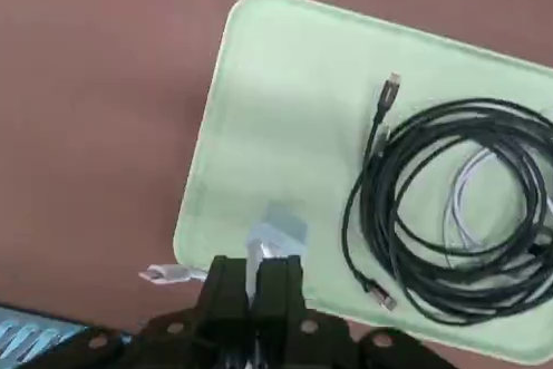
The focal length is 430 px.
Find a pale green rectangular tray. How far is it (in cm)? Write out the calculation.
Position in the image: (304, 66)
Edge pixels: (368, 322), (447, 39)
Size in pixels = √((447 − 368)² + (322 − 39)²) = 294 px
Actual size ≈ 27.0 cm
Distance = focal length × actual size / size in pixels = 430 × 27.0 / 294 = 39.5 cm
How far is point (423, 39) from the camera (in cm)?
37.1
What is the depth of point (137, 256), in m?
0.405
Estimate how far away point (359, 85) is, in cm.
37.8
